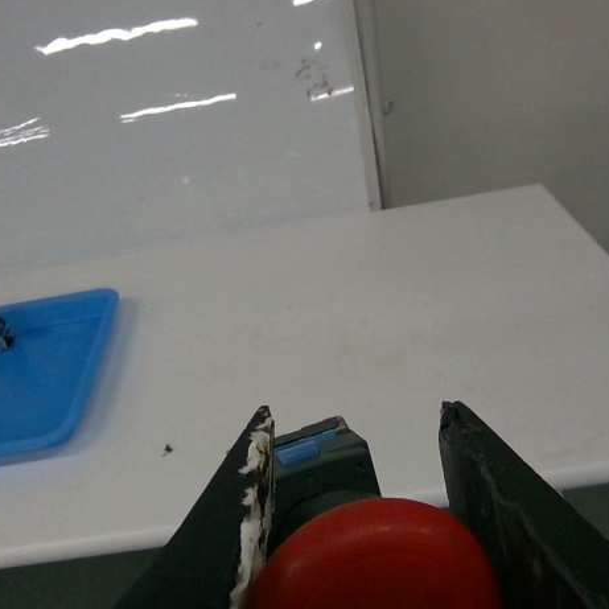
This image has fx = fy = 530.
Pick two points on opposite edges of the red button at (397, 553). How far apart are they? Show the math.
True span ≈ 2.9 cm
Endpoints: (274, 553), (485, 553)
Apparent span = 485 − 274 = 211 px
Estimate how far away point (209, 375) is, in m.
0.583
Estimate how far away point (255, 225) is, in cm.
84.4
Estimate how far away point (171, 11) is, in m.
0.726
